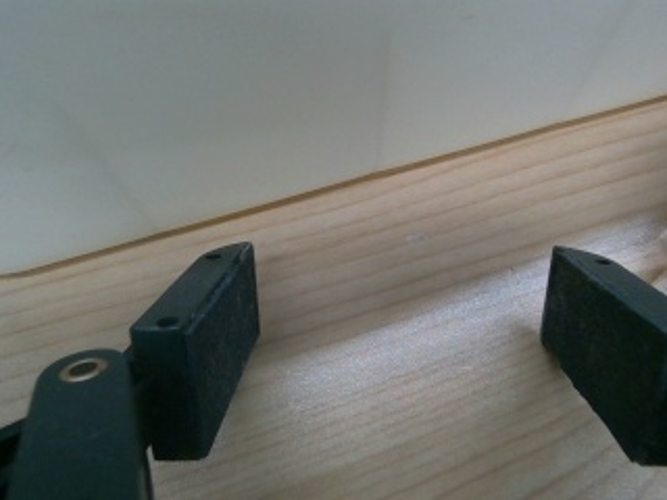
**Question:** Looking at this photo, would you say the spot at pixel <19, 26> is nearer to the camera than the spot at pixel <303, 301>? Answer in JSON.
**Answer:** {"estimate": true}

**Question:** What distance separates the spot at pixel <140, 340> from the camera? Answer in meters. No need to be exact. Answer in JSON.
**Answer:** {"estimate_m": 0.06}

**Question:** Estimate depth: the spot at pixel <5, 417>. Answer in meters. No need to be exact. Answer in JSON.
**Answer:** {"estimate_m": 0.10}

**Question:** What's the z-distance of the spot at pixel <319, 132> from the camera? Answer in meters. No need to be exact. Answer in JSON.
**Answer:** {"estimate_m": 0.10}

